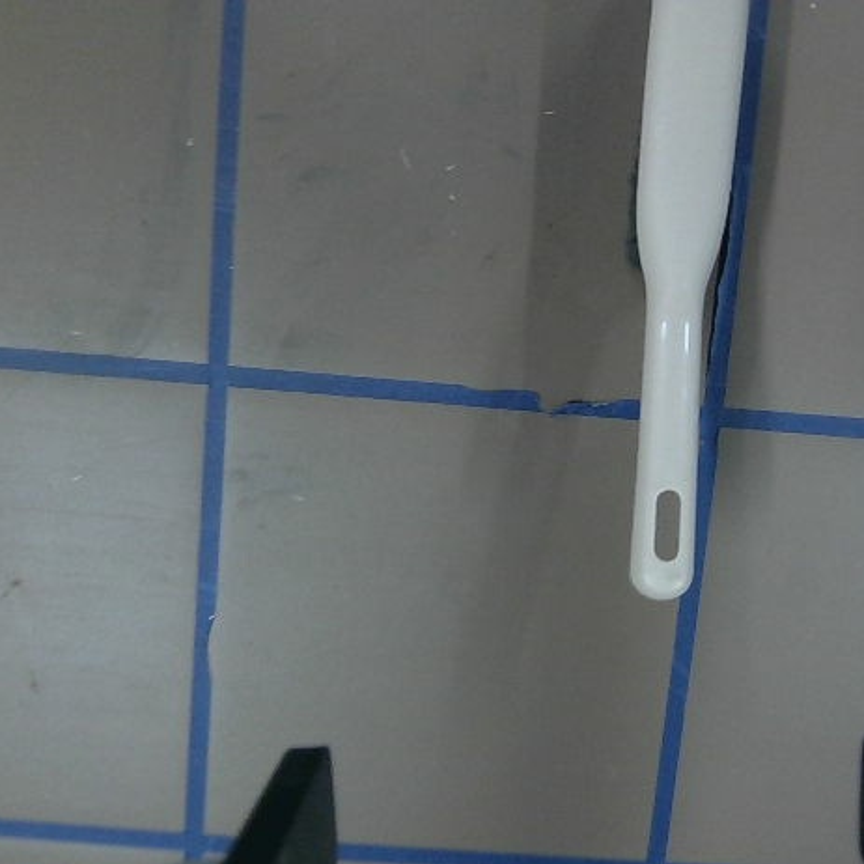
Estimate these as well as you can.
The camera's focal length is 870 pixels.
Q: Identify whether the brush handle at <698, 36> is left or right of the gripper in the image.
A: right
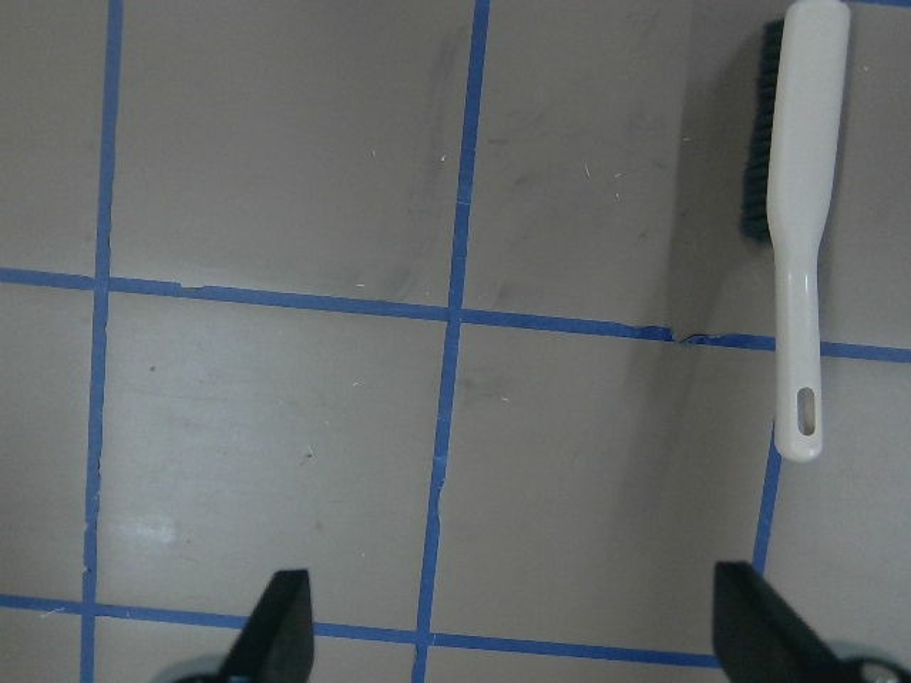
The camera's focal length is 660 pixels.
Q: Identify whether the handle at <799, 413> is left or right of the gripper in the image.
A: right
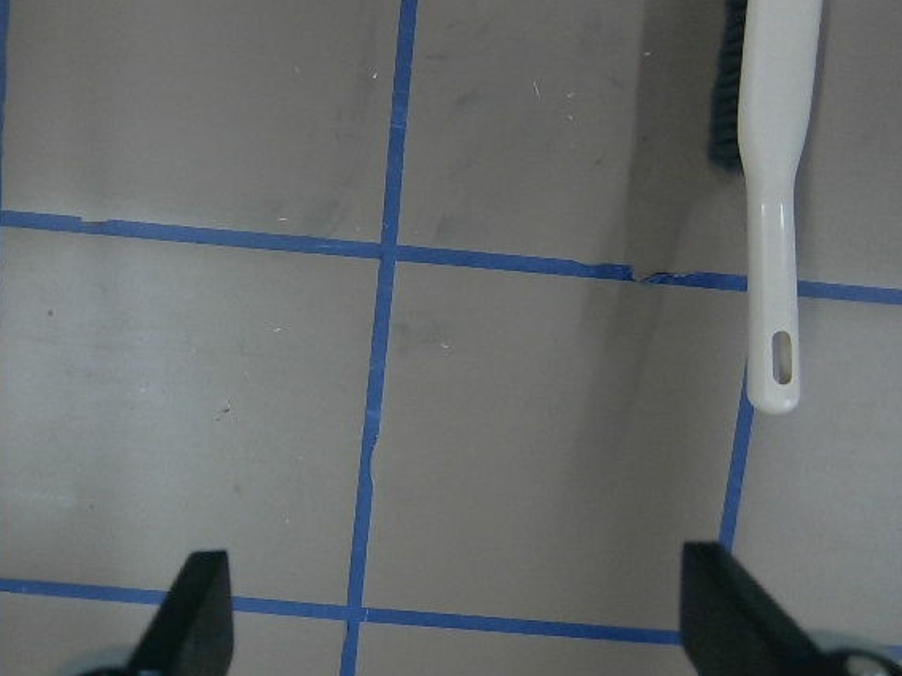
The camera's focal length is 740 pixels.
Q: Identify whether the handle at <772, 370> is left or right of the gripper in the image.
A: right
